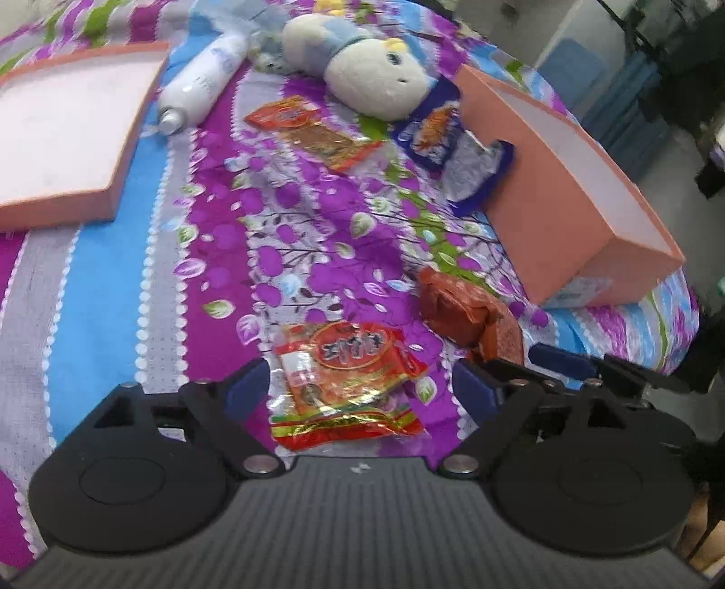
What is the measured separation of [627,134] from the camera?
1658mm

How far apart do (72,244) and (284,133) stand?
0.790 ft

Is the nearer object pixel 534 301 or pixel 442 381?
pixel 442 381

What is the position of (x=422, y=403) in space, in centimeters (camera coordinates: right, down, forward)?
(4.0, 7.9, 21.2)

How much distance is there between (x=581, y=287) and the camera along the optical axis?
29.1 cm

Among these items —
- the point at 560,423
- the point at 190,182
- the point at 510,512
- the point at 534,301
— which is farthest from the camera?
the point at 534,301

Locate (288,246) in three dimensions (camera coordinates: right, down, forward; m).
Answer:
(-0.057, -0.029, 0.255)

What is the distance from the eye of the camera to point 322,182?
11.77 inches

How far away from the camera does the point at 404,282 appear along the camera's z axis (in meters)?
0.275

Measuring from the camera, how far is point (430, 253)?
29.4cm

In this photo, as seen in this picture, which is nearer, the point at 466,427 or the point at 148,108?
the point at 466,427

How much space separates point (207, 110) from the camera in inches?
11.56

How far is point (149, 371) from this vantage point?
0.160 metres

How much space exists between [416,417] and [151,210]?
246 mm

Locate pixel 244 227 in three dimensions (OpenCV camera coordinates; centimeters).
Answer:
(-9.0, -4.3, 24.4)

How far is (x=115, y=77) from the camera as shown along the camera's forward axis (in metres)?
0.301

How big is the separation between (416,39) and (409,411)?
732mm

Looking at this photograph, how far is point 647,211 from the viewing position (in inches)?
15.76

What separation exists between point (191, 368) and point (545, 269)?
1.017ft

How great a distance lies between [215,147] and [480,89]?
0.333 m

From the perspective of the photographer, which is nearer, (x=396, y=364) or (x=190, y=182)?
(x=396, y=364)

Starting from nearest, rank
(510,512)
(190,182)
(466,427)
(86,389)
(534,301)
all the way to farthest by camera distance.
(510,512)
(86,389)
(466,427)
(190,182)
(534,301)

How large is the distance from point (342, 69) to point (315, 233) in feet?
0.783
